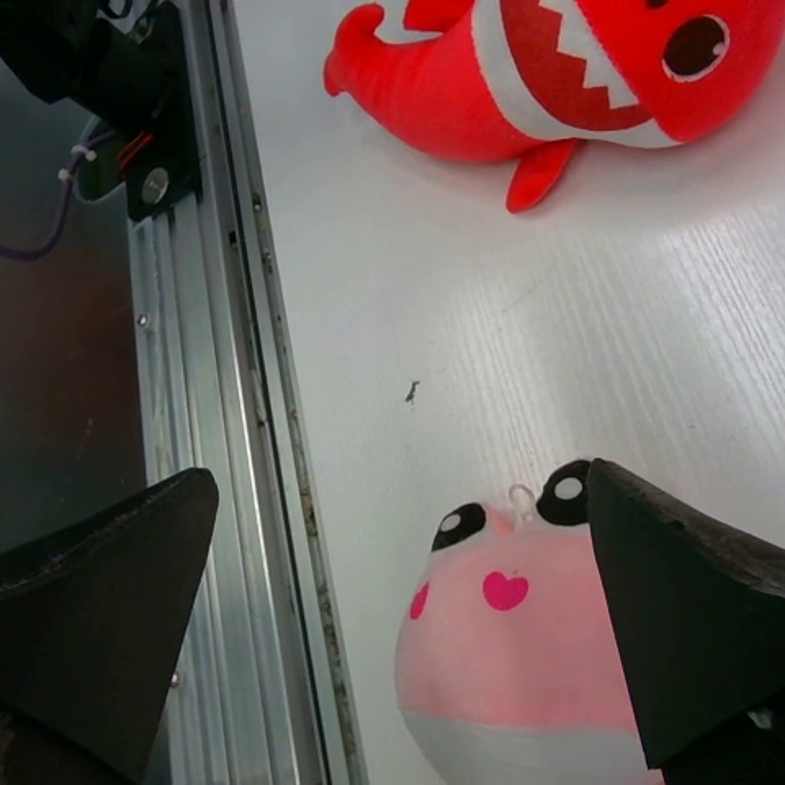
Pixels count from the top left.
Judging by the camera image, is 'the gripper is not to the left of the red shark' true or false?
a) false
b) true
a)
Is the red shark less or more of a hazard to an arm working on the right side of the view than to one on the left?
a) more
b) less
a)
If this photo were placed immediately to the right of another photo, would the pink plush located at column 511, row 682 be closer to the join than to this photo's outer edge?
a) no
b) yes
a)
